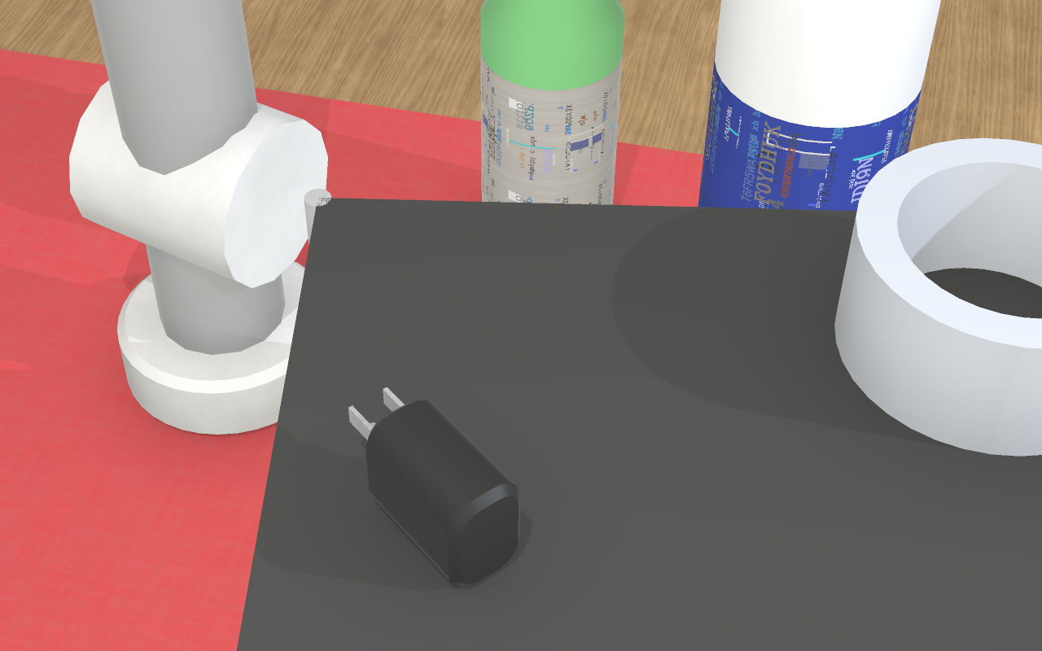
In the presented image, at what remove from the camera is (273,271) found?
2.305 ft

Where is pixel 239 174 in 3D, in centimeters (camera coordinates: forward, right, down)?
(65.2, -11.2, -6.0)

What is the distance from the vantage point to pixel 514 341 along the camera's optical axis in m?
0.555

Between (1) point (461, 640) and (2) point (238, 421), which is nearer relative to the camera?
(1) point (461, 640)

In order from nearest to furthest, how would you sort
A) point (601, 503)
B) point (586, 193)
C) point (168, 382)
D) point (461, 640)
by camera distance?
1. point (461, 640)
2. point (601, 503)
3. point (168, 382)
4. point (586, 193)

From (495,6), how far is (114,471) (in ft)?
0.889

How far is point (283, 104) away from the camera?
0.928 m

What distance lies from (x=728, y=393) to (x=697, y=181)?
0.359 metres

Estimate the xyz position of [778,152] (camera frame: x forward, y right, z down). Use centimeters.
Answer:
(67.8, 10.7, -7.2)

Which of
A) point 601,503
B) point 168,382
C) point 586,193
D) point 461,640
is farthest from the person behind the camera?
point 586,193

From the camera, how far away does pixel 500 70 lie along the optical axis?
2.470ft

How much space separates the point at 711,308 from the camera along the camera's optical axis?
567mm

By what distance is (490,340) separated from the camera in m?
0.555

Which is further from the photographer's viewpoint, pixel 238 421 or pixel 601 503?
pixel 238 421

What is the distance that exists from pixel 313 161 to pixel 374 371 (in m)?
0.182

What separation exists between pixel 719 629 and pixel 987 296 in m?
0.177

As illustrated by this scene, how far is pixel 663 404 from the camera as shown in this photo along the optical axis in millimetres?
534

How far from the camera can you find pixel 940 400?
1.684 ft

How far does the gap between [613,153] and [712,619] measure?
0.369 meters

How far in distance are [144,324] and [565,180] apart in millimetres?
209

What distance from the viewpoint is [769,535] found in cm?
49.6

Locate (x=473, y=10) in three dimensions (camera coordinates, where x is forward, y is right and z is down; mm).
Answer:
(2345, -68, -452)
